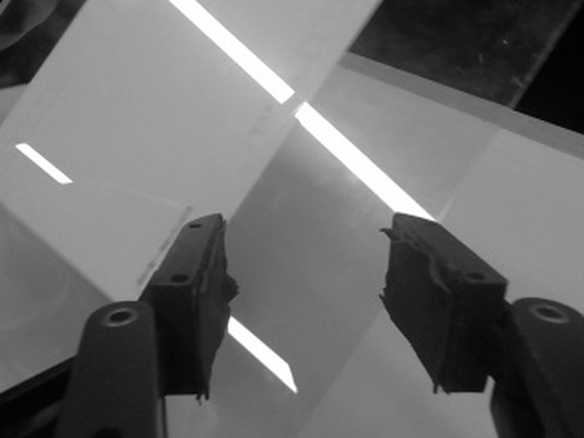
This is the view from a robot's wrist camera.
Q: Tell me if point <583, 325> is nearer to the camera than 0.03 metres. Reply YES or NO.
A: NO
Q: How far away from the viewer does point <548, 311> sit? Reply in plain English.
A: About 0.069 metres from the camera.
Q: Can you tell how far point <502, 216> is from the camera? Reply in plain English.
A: Somewhere near 0.309 metres.
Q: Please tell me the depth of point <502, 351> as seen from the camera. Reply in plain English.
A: Roughly 0.067 metres from the viewpoint.
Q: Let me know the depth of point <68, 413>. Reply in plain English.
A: Roughly 0.044 metres.
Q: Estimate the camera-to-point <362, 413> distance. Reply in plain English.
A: That's 0.189 metres.
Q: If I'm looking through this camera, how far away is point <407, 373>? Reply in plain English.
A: Maybe 0.206 metres.
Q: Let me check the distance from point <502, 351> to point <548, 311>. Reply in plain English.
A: Somewhere around 0.011 metres.
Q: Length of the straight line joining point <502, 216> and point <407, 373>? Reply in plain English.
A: Approximately 0.165 metres.
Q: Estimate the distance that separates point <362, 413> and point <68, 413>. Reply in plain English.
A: About 0.171 metres.
